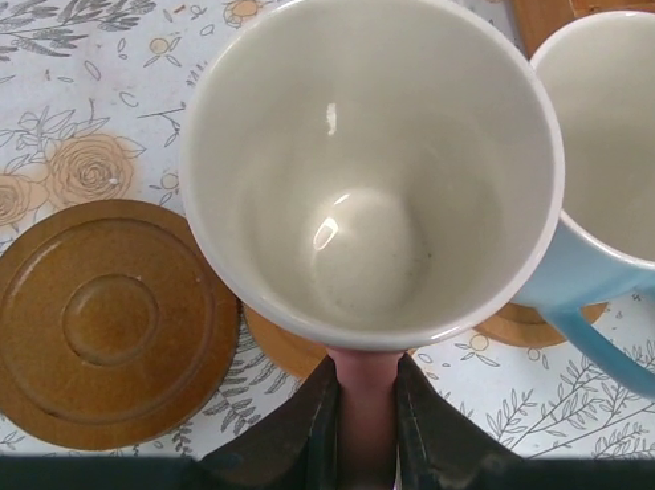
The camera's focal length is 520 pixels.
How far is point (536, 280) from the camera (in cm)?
17.8
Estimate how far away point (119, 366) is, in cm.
21.7
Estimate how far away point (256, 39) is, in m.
0.11
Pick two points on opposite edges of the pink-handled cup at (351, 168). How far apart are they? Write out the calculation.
Actual size: about 8.0 cm
Endpoints: (180, 168), (562, 168)
Size in pixels = 562 - 180 = 382 px
